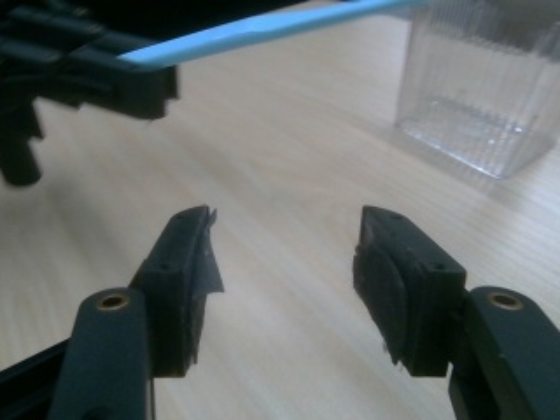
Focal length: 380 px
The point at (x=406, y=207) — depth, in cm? About 26.2 cm
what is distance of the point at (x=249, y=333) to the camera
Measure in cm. About 19.4 cm
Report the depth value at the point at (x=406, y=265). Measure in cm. About 7.6 cm
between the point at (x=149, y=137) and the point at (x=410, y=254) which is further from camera The point at (x=149, y=137)
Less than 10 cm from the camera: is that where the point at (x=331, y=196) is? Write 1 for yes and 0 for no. 0
